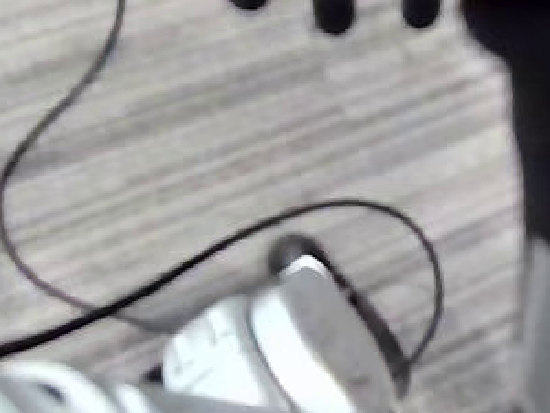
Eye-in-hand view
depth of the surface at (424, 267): 57 centimeters
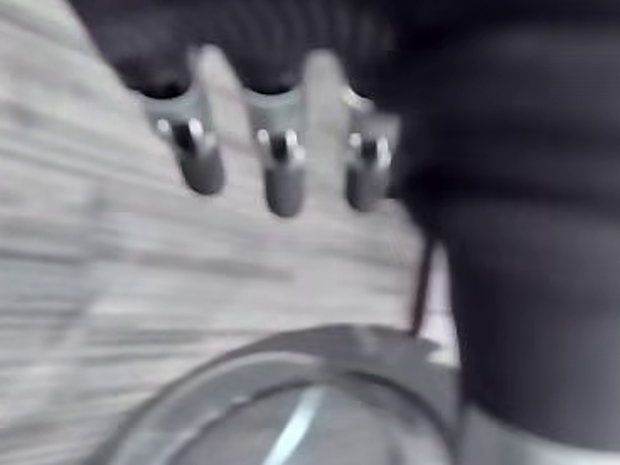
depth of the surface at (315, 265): 119 centimeters
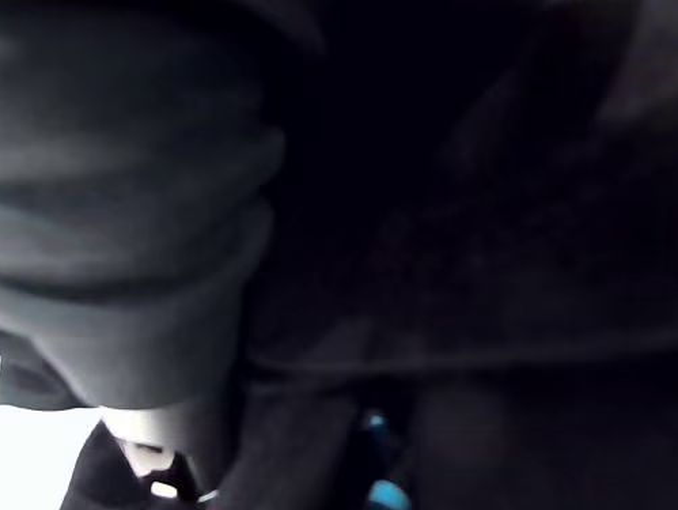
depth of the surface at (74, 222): 4 centimeters
